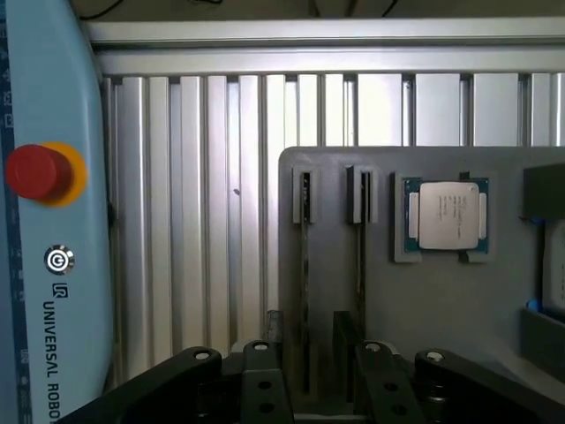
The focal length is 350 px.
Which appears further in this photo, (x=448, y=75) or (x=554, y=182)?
(x=448, y=75)

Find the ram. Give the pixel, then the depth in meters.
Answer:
(305,266), 0.224 meters

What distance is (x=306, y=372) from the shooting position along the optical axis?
0.722 ft

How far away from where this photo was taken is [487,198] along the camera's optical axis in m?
0.22

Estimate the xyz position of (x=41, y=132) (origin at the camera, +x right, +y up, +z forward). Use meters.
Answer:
(-0.136, 0.048, 0.195)

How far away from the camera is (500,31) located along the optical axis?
230 mm

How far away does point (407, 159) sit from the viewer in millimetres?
229

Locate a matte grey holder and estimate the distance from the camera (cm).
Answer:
[442,318], 23.0 cm

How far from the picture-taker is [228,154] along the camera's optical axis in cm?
23.9

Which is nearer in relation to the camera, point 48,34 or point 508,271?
point 48,34

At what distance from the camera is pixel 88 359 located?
200mm

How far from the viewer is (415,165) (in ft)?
0.75

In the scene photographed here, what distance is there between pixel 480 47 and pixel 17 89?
293mm

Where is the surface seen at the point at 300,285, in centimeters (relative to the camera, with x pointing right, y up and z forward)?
(1.2, -4.6, 23.0)

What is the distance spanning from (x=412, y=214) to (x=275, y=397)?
0.17 m

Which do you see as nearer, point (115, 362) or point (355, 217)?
point (355, 217)

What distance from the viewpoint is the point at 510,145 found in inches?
9.22

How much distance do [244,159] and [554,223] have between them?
20.1 centimetres

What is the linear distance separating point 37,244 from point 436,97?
10.50 inches
